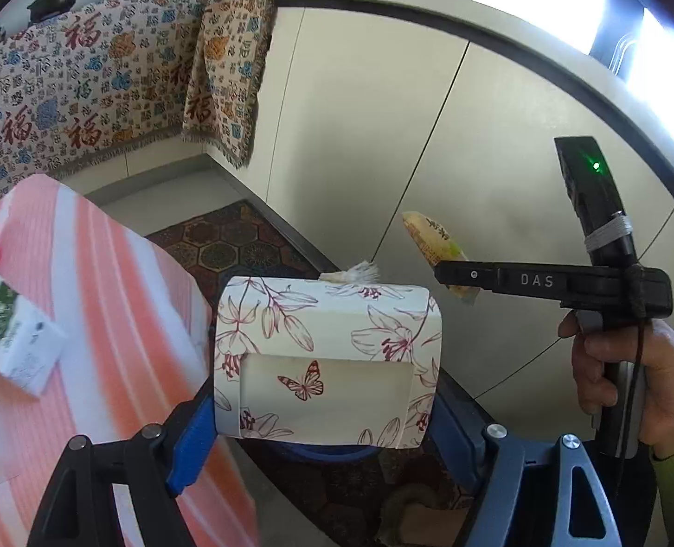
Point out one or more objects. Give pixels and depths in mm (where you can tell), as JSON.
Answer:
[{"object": "snack packet", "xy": [431, 242]}, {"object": "floral tissue box", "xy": [329, 358], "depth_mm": 88}, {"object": "green-white carton", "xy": [8, 326]}]

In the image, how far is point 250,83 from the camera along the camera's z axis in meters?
0.638

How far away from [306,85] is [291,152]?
0.636 ft

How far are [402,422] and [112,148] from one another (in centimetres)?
107.8

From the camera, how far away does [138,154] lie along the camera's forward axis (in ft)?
2.497

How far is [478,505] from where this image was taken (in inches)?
1.67

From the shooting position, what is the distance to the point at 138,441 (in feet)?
0.185

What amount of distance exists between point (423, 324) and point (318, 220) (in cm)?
69.2

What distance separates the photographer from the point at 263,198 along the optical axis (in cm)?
88.1

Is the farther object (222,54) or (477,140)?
(222,54)

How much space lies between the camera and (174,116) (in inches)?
30.43

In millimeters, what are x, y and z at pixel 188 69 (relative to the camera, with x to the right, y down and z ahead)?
(-486, -700, 669)

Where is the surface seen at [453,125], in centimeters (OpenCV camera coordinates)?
(20.1, -25.3, 40.6)

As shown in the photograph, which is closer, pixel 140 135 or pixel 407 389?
pixel 407 389

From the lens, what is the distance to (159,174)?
890mm

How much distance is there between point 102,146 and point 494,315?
120.8cm

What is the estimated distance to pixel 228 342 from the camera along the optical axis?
8.7cm
